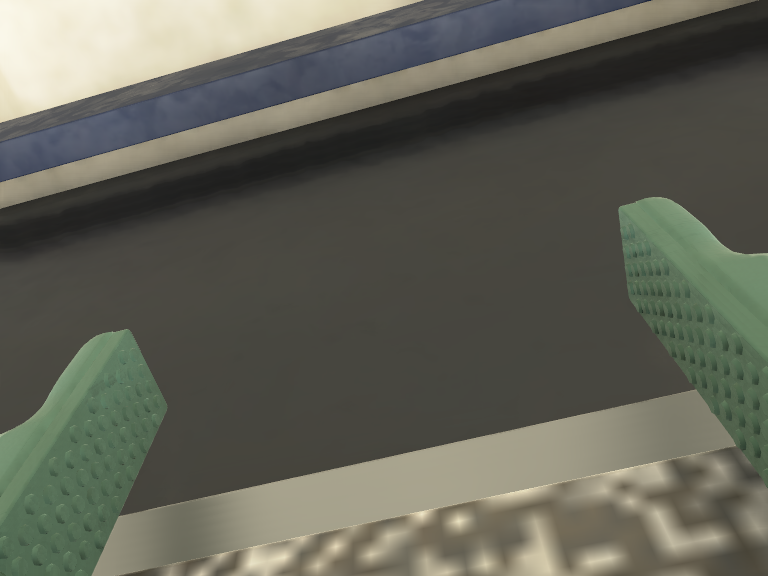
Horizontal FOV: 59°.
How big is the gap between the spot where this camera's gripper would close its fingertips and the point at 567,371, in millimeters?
234

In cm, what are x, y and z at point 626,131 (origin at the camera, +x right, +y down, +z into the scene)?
(21.2, -13.7, 59.6)

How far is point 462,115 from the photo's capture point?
74.9cm

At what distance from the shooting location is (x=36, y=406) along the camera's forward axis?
465 millimetres

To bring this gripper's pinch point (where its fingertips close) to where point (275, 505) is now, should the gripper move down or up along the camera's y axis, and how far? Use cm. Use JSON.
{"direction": "down", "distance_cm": 3.8}

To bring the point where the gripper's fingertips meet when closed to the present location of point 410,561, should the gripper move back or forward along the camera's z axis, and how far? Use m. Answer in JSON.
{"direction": "back", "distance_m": 0.036}

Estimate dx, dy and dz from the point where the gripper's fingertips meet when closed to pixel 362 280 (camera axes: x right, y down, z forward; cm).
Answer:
(-1.4, -1.1, 34.9)

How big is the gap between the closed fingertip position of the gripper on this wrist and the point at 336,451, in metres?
0.220

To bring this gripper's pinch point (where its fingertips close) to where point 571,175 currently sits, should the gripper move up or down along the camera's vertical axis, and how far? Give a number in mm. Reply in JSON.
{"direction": "up", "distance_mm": 97}

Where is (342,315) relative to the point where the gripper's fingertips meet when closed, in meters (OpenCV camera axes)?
(-0.027, 0.013, 0.315)

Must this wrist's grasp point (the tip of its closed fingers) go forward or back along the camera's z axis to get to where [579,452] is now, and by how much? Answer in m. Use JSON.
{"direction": "back", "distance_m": 0.020}

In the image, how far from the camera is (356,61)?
67.2cm

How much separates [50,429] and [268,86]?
0.611 metres

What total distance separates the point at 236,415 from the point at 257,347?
0.219 ft

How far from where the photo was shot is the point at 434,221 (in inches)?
21.47

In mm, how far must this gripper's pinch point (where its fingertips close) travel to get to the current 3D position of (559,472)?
49

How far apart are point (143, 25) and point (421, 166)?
0.414m

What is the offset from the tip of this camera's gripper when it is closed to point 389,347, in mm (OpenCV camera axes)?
(5, 31, 269)

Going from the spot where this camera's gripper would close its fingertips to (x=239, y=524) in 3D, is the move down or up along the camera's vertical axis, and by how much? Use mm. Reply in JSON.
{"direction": "down", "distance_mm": 41}

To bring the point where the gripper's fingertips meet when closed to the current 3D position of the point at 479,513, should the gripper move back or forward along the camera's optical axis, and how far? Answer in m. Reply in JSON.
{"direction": "back", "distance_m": 0.032}
